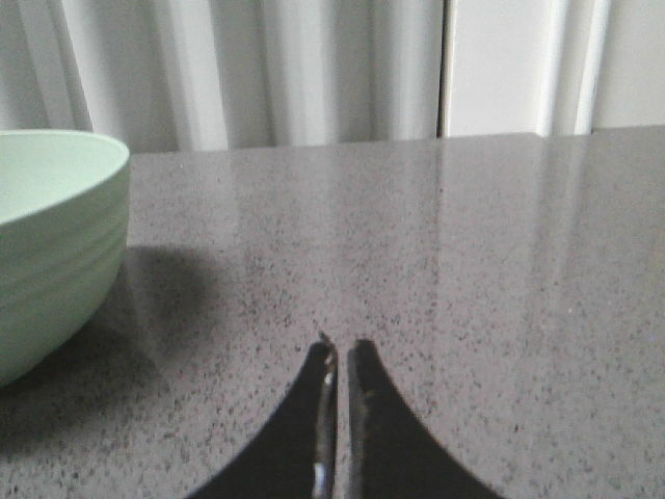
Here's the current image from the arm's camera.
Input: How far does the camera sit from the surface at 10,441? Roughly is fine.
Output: about 21 centimeters
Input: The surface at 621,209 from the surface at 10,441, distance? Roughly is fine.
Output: about 43 centimeters
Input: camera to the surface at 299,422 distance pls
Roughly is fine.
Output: about 8 centimeters
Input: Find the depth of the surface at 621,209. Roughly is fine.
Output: about 41 centimeters
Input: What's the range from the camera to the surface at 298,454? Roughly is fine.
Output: about 7 centimeters
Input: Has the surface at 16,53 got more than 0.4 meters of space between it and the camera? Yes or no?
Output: yes
